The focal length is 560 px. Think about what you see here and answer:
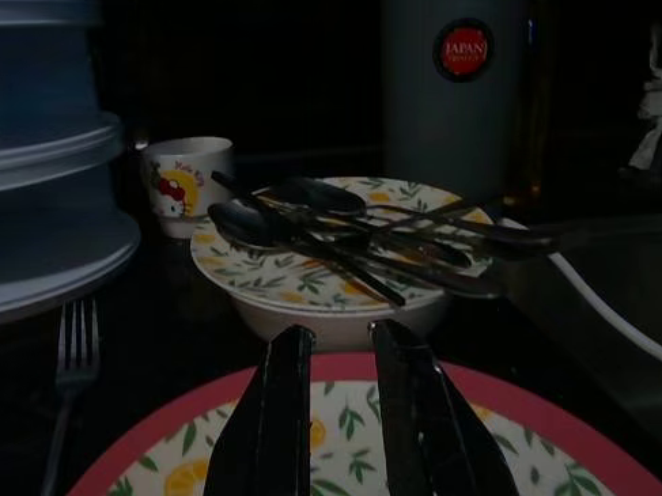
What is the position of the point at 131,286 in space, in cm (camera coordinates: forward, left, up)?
(41.1, 15.0, -2.9)

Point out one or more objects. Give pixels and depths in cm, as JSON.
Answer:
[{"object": "steel fork", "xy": [72, 352], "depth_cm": 32.6}]

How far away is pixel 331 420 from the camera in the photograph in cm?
25.0

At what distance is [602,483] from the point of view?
0.211 metres

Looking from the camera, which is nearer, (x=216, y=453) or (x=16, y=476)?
(x=216, y=453)

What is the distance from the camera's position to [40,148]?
354 mm

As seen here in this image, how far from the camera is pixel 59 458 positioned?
248 millimetres

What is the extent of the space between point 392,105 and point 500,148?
4.02 inches

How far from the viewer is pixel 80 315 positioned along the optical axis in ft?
1.190

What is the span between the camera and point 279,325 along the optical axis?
0.955 feet

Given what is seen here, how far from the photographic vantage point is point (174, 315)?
372 mm

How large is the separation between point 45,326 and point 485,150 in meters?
0.370

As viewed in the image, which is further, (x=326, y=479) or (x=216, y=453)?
(x=326, y=479)

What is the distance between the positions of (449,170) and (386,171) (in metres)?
0.061

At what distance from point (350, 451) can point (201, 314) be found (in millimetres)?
174

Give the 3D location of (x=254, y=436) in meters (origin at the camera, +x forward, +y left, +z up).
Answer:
(0.078, 0.011, -0.027)

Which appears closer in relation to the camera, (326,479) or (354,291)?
(326,479)

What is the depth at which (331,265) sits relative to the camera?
32.9 centimetres
